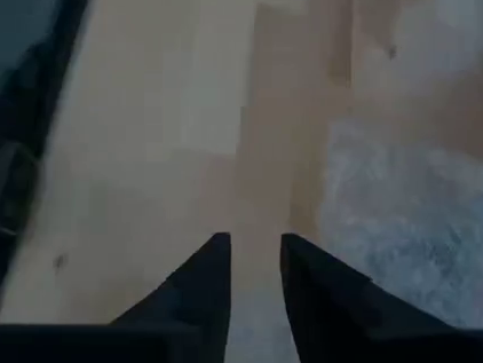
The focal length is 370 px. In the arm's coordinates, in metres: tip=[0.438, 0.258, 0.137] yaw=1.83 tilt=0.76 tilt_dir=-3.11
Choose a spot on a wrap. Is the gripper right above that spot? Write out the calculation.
Wrap: pixel (446, 230)
Spot straight below the gripper: (194, 290)
Offset right in the image ≈ 0.185 m
Offset up in the image ≈ 0.047 m
Image right, in the arm's axes = (cos(yaw), sin(yaw)) = (cos(1.83), sin(1.83)) = (-0.256, 0.967)
Image up, in the arm's axes = (-sin(yaw), cos(yaw)) = (-0.967, -0.256)
Move = offset right * image right + offset up * image up = 0.185 * (-0.256, 0.967) + 0.047 * (-0.967, -0.256) = (-0.093, 0.167) m
Target = tip + move = (0.438, 0.258) + (-0.093, 0.167) = (0.345, 0.425) m
Distance to move = sqrt((-0.093)^2 + 0.167^2) = 0.191 m
Lined up (within 0.02 m)? 0.191 >= 0.02, so no
